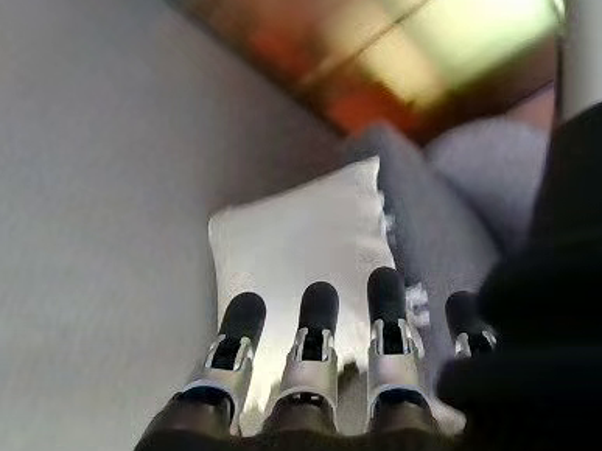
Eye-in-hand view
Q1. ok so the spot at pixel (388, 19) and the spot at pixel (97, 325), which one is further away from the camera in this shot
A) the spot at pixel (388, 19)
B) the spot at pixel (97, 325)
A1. A) the spot at pixel (388, 19)

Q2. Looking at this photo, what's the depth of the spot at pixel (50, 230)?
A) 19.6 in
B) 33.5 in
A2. B) 33.5 in

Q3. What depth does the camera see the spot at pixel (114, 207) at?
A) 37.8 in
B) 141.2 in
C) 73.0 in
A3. A) 37.8 in

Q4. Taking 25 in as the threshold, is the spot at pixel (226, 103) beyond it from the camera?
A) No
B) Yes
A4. B) Yes

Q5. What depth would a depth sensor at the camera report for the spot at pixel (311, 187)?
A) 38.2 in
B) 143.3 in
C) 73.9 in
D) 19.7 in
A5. A) 38.2 in

